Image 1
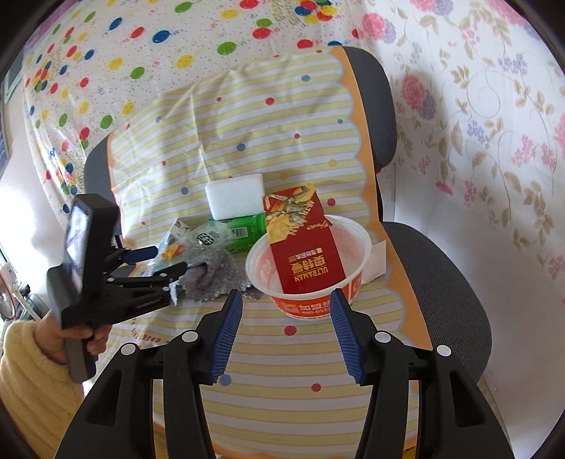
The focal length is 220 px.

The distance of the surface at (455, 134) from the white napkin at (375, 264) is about 43cm.
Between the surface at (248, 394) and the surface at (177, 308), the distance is 19cm.
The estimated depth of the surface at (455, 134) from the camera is 37cm.
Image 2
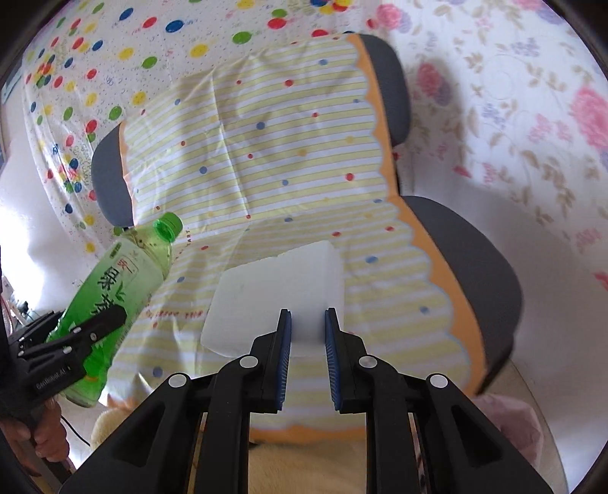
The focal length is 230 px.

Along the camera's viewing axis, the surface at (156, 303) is 31cm out.
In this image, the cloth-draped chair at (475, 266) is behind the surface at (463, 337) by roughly 5cm.
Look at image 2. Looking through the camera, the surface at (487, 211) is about 46cm away.
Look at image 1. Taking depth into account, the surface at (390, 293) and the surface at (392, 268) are 4cm apart.
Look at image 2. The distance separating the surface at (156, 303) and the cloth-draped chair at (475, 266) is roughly 43cm.
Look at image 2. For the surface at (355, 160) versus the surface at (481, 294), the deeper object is the surface at (355, 160).
